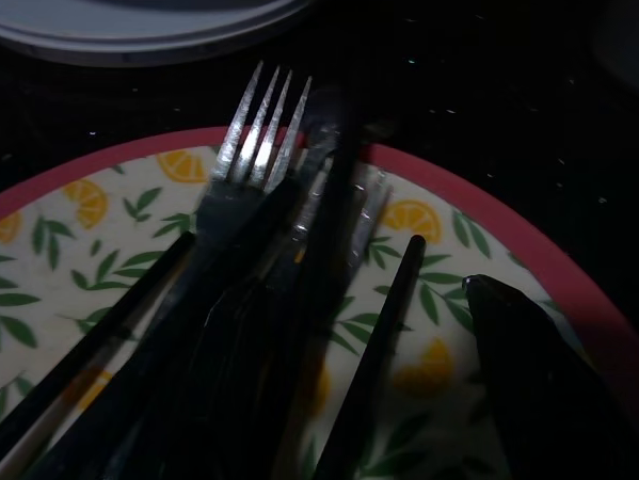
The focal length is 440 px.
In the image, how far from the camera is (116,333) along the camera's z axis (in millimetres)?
120

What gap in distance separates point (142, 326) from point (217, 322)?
4.7 cm

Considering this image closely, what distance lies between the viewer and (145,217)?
14.2cm

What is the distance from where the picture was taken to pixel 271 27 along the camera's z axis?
0.22 meters

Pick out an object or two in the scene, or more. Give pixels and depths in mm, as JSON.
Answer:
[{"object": "cutlery", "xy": [260, 242], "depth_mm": 132}]

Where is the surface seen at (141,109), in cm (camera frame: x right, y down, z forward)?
(-8.0, -5.9, 19.4)

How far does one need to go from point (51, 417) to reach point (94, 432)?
2.5cm

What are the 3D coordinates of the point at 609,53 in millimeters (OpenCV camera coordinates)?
(148, -95, 213)

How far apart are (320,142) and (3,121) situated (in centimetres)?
14.2

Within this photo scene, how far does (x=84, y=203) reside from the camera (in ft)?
0.47

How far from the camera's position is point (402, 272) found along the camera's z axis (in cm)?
12.6

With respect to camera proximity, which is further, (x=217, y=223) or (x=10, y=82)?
(x=10, y=82)

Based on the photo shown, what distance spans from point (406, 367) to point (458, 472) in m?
0.03

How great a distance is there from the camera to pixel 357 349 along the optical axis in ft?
0.38

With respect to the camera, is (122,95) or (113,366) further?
(122,95)

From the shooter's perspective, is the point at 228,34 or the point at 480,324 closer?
the point at 480,324

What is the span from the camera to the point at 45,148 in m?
0.18

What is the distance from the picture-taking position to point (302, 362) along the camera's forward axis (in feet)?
0.38
